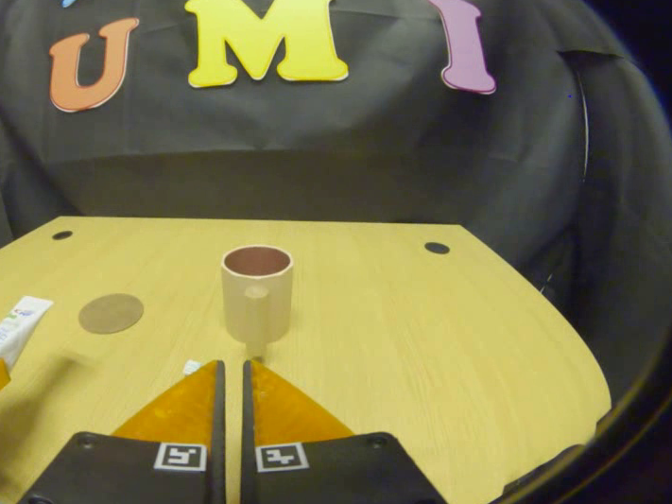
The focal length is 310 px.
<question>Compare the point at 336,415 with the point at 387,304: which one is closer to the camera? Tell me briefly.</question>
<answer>the point at 336,415</answer>
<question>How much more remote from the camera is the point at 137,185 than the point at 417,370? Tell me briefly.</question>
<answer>Something like 28.1 cm.</answer>
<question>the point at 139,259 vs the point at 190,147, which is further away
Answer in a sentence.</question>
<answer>The point at 190,147, it's more distant.</answer>
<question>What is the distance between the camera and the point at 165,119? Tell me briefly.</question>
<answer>52.7 cm from the camera.</answer>
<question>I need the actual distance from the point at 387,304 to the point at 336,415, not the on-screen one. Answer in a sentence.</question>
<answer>It comes to 19.7 cm.</answer>
